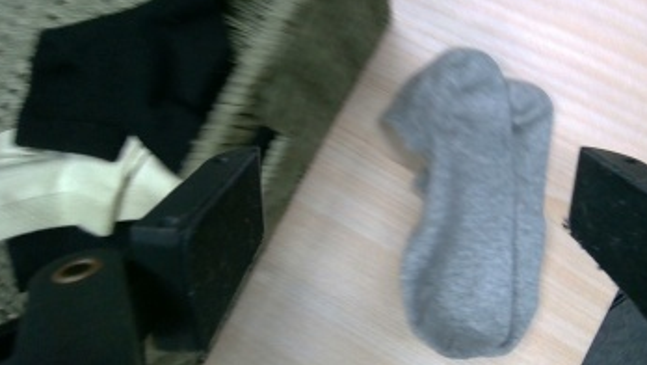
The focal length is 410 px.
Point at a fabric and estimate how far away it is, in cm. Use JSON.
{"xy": [131, 67], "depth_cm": 21.1}
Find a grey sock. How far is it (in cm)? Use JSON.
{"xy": [469, 120], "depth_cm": 21.6}
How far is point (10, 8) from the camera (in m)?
0.251
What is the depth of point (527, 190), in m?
0.222
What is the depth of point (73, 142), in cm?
21.5
